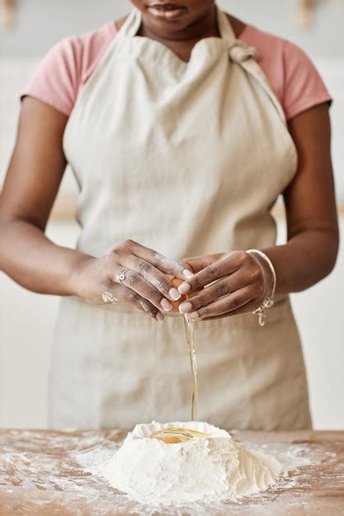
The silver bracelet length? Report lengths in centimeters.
The true length of the silver bracelet, not its pixel size, is 10 centimetres.
